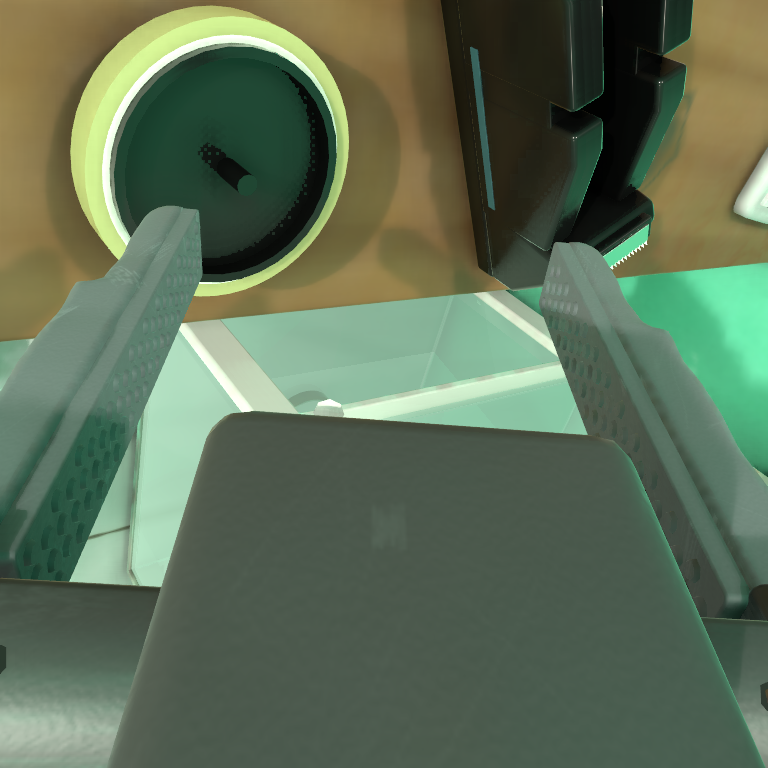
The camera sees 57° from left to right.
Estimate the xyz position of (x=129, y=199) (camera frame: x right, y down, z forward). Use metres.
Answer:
(-0.073, -0.053, 0.202)

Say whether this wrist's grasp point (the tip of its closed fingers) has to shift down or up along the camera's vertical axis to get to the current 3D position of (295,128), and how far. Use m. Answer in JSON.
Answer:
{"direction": "up", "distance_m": 0.050}

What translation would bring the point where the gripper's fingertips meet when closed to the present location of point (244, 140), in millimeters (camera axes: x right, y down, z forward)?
(-40, -44, 47)

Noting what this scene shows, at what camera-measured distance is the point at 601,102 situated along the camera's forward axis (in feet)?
0.89

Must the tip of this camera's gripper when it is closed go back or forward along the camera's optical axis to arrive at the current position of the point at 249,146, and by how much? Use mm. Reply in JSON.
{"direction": "forward", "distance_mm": 49}

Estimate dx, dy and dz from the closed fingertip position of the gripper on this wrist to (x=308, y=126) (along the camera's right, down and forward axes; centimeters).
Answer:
(-2.2, -5.2, 5.7)

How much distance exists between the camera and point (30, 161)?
204 mm

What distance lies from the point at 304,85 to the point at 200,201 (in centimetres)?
4.6

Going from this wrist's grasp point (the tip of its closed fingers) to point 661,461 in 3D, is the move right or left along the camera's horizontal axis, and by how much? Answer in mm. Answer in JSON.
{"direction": "right", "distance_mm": 42}

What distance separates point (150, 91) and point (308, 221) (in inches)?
2.67

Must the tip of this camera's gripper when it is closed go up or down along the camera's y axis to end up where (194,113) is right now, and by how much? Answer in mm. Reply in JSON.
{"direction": "up", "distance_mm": 47}

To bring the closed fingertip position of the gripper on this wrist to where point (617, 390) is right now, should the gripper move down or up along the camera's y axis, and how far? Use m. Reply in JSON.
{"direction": "down", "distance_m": 0.031}

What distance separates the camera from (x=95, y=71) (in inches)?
7.33

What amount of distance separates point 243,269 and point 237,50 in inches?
2.66

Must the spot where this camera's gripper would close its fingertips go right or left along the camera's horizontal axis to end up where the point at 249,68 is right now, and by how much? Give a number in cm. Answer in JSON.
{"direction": "left", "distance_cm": 3.6}

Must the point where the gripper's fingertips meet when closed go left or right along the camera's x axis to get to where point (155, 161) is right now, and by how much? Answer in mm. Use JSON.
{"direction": "left", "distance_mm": 63}

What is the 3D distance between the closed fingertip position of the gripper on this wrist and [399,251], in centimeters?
14.7

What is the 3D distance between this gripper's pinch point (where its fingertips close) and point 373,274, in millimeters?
144

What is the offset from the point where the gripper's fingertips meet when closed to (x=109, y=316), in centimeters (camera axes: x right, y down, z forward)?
(-4.4, 1.8, -4.9)

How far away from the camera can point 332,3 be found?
0.750ft
